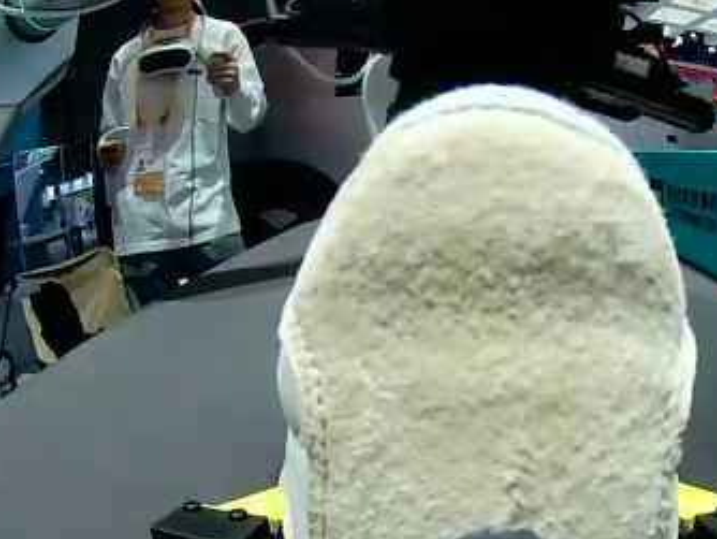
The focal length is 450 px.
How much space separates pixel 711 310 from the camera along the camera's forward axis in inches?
11.48

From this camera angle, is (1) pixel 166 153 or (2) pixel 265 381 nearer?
(2) pixel 265 381

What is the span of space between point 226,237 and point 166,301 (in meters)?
0.882

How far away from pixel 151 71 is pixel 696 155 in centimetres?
134.4

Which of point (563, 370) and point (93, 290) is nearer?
point (563, 370)

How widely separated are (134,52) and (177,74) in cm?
20.0

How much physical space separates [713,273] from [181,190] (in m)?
1.269

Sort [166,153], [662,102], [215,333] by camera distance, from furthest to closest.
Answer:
[166,153] > [215,333] > [662,102]

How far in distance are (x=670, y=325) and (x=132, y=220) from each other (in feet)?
4.502

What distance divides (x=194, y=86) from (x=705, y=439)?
140.5cm

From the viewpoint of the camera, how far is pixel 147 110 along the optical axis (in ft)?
3.908

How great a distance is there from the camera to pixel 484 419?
54 mm

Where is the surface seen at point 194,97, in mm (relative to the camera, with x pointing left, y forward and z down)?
(511, 1232, -504)

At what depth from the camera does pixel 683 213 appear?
0.444 meters

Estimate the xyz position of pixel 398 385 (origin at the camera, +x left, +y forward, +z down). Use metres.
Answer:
(-0.005, 0.059, 0.015)

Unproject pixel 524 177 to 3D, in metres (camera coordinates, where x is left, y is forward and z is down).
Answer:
(-0.021, 0.054, -0.012)

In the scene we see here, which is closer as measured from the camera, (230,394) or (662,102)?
(662,102)

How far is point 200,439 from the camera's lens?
0.208 m

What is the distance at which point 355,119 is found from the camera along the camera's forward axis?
100.97 inches

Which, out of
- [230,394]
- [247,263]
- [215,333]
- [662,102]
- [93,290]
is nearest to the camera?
[662,102]

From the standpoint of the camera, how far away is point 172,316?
416 mm

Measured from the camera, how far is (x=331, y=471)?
0.061 metres

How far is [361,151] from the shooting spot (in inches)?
102.30
